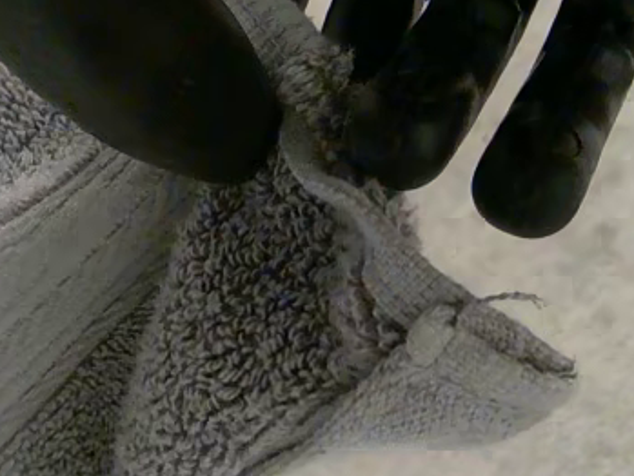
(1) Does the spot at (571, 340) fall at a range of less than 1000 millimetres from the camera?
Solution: Yes.
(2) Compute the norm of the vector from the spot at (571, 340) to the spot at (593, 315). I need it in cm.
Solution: 2.7
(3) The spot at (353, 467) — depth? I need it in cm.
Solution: 66.4
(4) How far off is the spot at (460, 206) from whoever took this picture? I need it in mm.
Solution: 641
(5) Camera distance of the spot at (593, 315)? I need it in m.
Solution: 0.586
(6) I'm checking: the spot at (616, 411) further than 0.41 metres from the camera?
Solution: Yes.
